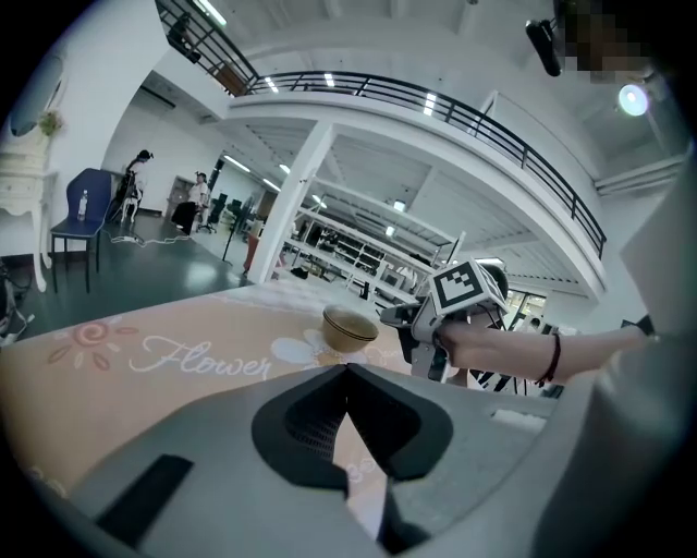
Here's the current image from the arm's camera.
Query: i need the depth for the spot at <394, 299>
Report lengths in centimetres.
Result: About 264.1 centimetres.
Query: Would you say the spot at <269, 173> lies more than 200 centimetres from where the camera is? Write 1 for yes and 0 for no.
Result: 1
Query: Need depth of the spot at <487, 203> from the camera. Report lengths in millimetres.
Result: It's 1984 millimetres away.
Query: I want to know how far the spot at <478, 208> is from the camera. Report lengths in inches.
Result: Around 88.9 inches.
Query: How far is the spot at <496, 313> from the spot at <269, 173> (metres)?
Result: roughly 5.783 metres
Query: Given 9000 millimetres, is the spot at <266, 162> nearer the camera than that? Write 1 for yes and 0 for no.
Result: 1
